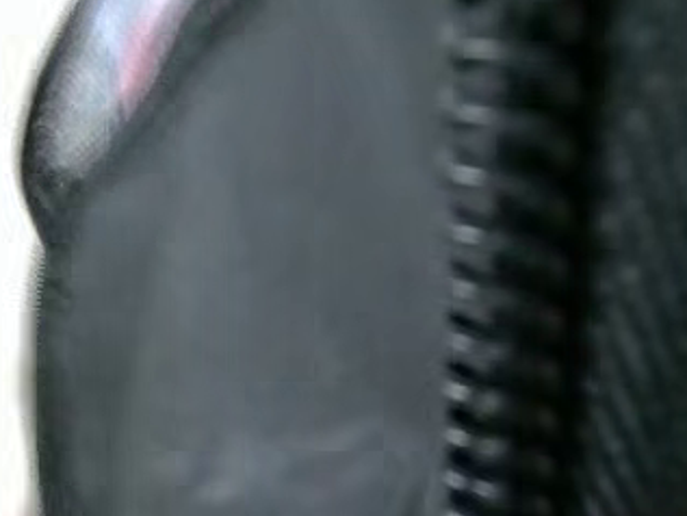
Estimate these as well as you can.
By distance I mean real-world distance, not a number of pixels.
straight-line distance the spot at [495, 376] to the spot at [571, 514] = 12 mm
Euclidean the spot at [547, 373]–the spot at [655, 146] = 17 mm
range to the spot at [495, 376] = 59 mm
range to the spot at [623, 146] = 55 mm
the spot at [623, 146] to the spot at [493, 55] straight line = 10 mm
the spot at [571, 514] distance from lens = 61 mm
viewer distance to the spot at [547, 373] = 58 mm
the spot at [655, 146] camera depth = 54 mm
